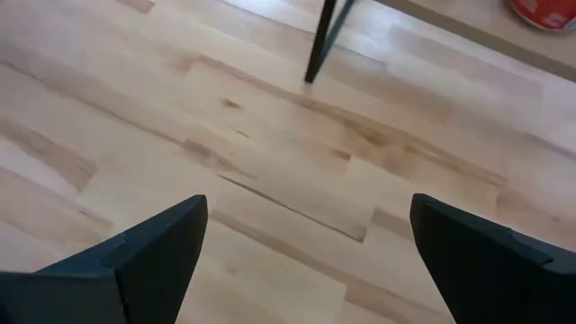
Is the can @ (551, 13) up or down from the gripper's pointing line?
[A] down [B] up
B

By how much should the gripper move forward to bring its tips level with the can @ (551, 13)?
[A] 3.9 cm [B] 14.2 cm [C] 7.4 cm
B

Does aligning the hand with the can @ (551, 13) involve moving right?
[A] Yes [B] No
A

